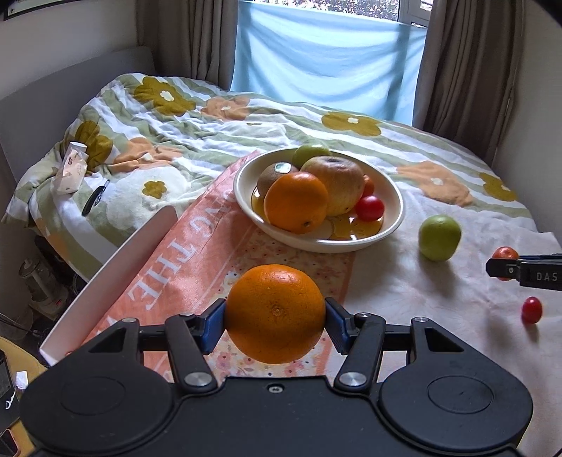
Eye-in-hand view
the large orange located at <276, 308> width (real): 0.050 metres.
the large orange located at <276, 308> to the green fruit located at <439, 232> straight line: 0.213 metres.
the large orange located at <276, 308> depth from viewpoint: 0.119 metres.
